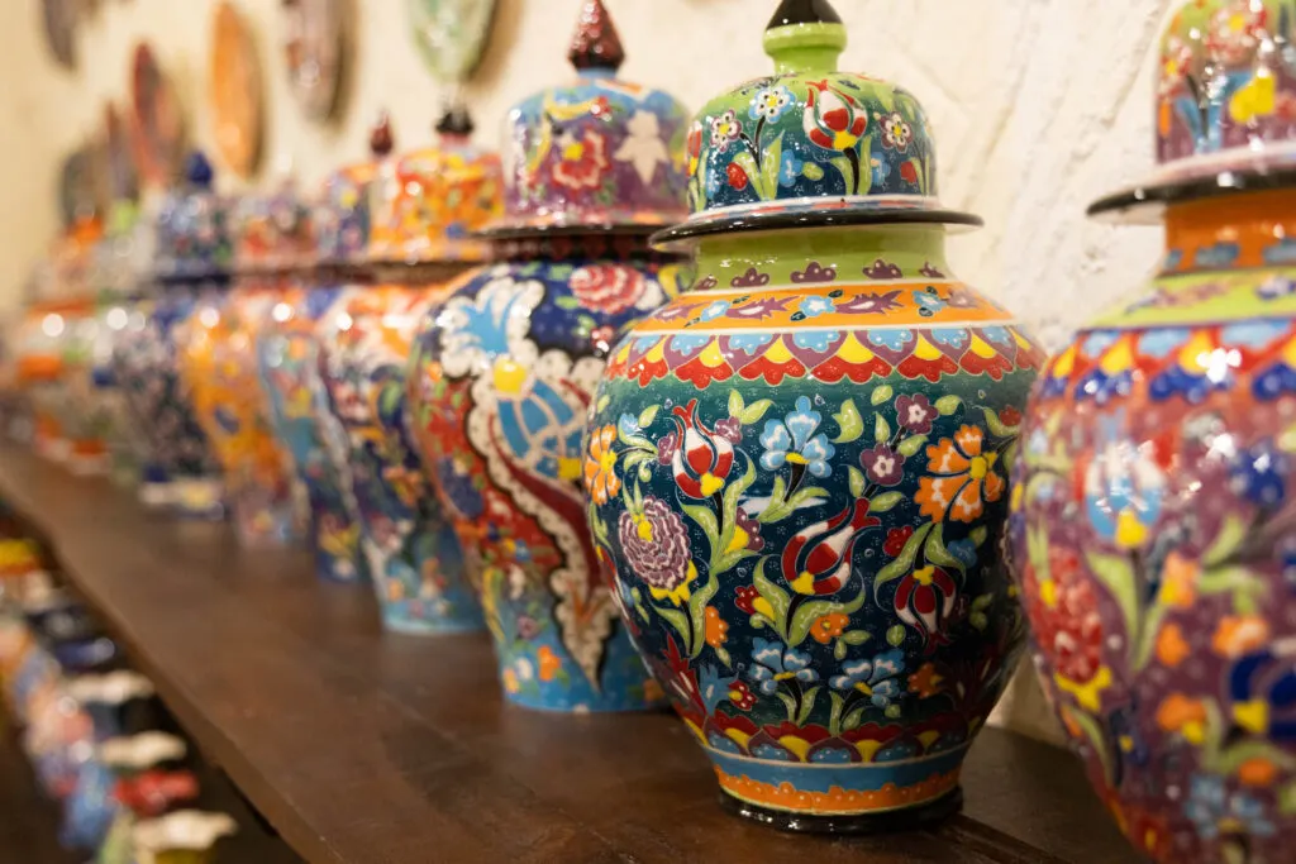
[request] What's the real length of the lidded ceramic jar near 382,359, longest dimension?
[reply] around 27.4 cm
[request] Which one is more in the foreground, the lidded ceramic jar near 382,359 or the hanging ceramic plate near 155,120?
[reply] the lidded ceramic jar
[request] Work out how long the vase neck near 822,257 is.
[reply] around 9.4 cm
